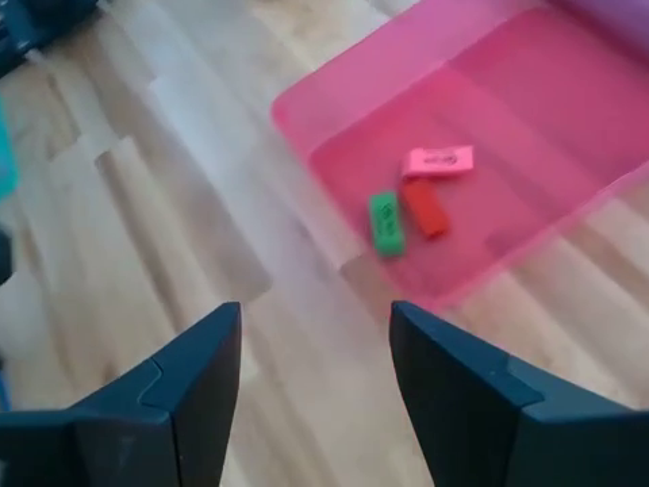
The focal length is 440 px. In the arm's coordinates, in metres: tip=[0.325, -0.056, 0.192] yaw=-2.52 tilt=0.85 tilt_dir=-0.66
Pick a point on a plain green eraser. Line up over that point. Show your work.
Plain green eraser: at (387, 230)
Spot straight below the gripper: (394, 403)
Error right in the image ≈ 0.008 m
Error up in the image ≈ 0.118 m
Image right, in the arm's axes = (cos(yaw), sin(yaw)) = (cos(-2.52), sin(-2.52)) = (-0.813, -0.582)
Image up, in the arm's axes = (-sin(yaw), cos(yaw)) = (0.582, -0.813)
Move = error right * image right + error up * image up = 0.008 * (-0.813, -0.582) + 0.118 * (0.582, -0.813) = (0.062, -0.101) m
Goal = tip + move = (0.325, -0.056) + (0.062, -0.101) = (0.387, -0.157) m
Length of the move = sqrt(0.062^2 + (-0.101)^2) = 0.119 m
Lined up before the move (within 0.02 m)? 0.119 >= 0.02, so no
